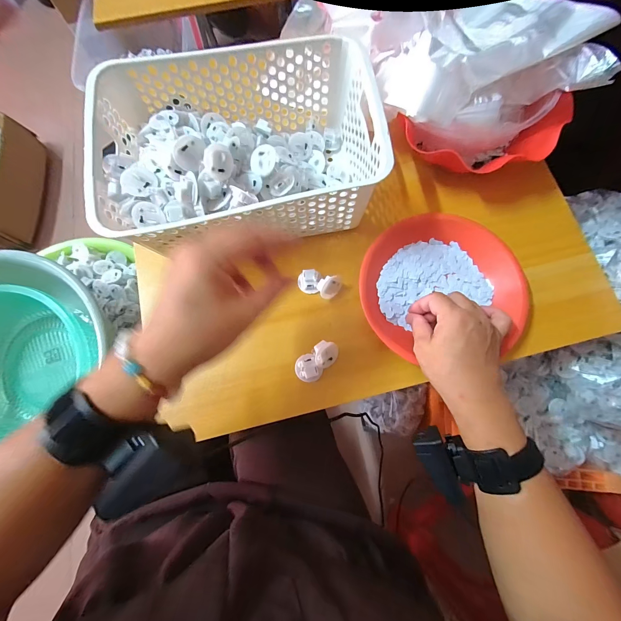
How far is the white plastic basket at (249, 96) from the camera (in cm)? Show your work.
Edge pixels: (83, 158), (388, 129)
Physical size ≈ 37.3 cm
Size in the image = √((388 - 83)² + (158 - 129)²) = 306 px
Focal length ≈ 300 px
Depth = focal length · physical size / size in the image = 300 · 37.3 / 306 = 36.6 cm
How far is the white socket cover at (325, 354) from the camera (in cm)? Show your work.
Edge pixels: (324, 340), (324, 369)
Physical size ≈ 3.5 cm
Size in the image = 369 - 340 = 29 px
Depth = focal length · physical size / size in the image = 300 · 3.5 / 29 = 36.2 cm
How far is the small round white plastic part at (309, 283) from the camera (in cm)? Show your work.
Edge pixels: (309, 269), (309, 294)
Physical size ≈ 3.2 cm
Size in the image = 294 - 269 = 25 px
Depth = focal length · physical size / size in the image = 300 · 3.2 / 25 = 38.4 cm
